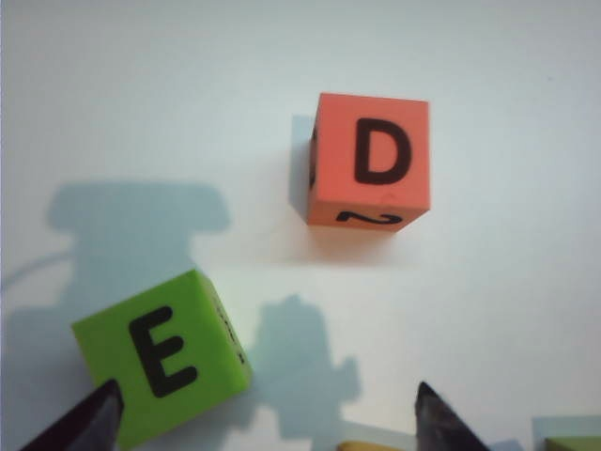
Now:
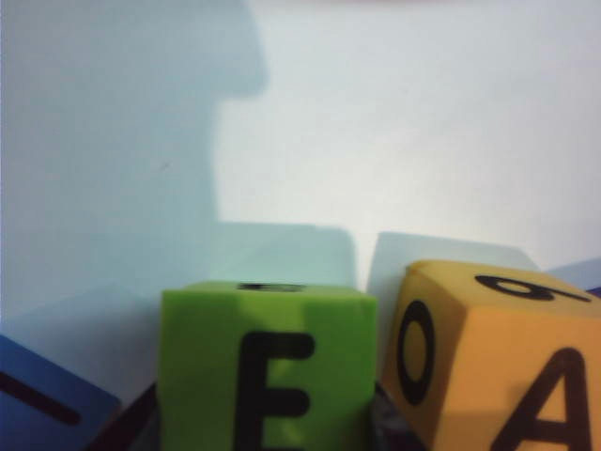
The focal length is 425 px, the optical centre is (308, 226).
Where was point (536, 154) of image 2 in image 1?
[427, 365]
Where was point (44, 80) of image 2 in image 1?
[114, 295]
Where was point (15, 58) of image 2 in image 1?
[99, 280]
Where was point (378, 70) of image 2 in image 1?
[324, 303]
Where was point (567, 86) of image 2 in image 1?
[443, 322]
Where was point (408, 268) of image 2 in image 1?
[340, 444]
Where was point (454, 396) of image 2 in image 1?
out of view
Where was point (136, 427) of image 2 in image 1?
on the gripper
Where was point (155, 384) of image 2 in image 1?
on the gripper
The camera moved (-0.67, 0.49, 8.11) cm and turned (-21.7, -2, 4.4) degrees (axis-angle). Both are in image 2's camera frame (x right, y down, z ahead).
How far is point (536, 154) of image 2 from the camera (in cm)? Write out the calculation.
Same point in image 1: (427, 365)
Lens distortion: small
Without the rotation = (427, 365) rotated by (21.7, 2, -4.4) degrees = (442, 190)
Shift in x = 442 - 536 = -94 px
Pixels from centre = 442 - 308 = 134 px
Depth = (focal length * move right - pixels from centre * move ahead) / shift = (425 * (-0.67) - 134 * 8.11) / (-94) = (-284.75 - 1086.74) / (-94) = -1371.49 / (-94) = 14.6 cm
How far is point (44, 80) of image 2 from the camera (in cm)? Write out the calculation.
Same point in image 1: (114, 295)
Lens distortion: small
Without the rotation = (114, 295) rotated by (21.7, 2, -4.4) degrees = (131, 146)
Shift in x = 131 - 44 = 87 px
Pixels from centre = 131 - 308 = -177 px
Depth = (focal length * move right - pixels from centre * move ahead) / shift = (425 * (-0.67) - (-177) * 8.11) / 87 = (-284.75 - (-1435.47)) / 87 = 1150.72 / 87 = 13.2 cm
